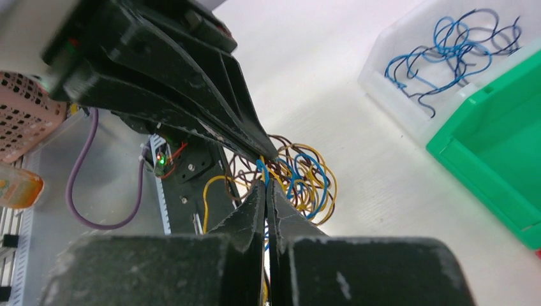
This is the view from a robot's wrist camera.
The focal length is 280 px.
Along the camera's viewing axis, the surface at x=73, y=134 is 664 millimeters out.
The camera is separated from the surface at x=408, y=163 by 316 millimeters.
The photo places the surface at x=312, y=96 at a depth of 410 millimeters.
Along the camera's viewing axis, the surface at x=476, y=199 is 275 millimeters out.
